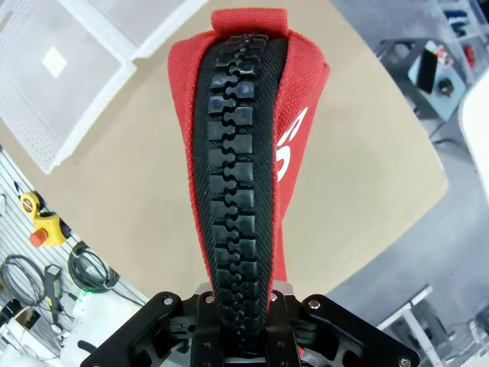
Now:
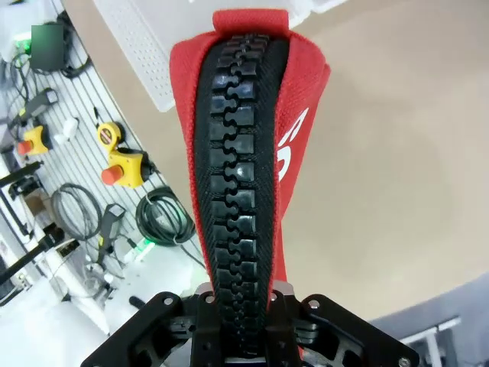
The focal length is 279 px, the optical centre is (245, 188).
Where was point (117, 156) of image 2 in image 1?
[39, 220]
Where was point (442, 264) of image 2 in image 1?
[340, 243]
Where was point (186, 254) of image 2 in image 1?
[118, 296]
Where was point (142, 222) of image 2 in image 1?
[75, 275]
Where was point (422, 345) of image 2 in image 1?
[402, 325]
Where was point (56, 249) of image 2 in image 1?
[16, 319]
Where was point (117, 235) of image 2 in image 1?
[61, 293]
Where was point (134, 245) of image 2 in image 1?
[75, 298]
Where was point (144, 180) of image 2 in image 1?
[66, 236]
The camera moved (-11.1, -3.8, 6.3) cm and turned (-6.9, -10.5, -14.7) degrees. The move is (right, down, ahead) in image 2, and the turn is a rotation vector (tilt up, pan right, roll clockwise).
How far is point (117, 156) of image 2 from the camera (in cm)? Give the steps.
Same point in image 1: (39, 220)
Lens distortion: too large to triangulate
Estimated depth ≈ 56.8 cm
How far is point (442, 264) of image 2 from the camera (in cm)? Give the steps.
Same point in image 1: (340, 243)
Lens distortion: too large to triangulate
Estimated depth ≈ 38.1 cm
